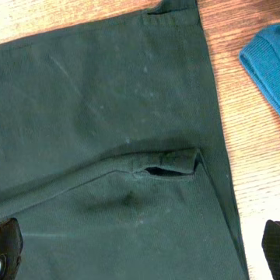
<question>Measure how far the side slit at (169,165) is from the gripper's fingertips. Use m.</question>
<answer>Roughly 0.095 meters.</answer>
